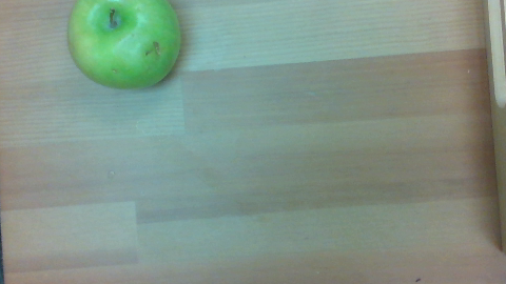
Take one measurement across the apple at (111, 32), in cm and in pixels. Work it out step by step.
Real span ≈ 6.7 cm
Edge pixels: (67, 32), (179, 32)
Span in pixels = 179 - 67 = 112 px
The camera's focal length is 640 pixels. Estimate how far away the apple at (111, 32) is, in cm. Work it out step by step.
Depth = focal length · real span / span in pixels = 640 · 6.7 / 112 = 38.3 cm
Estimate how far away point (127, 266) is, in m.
0.416
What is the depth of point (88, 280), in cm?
41.7
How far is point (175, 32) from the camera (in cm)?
39.8
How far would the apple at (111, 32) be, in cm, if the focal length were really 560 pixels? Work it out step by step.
Depth = focal length · real span / span in pixels = 560 · 6.7 / 112 = 33.5 cm
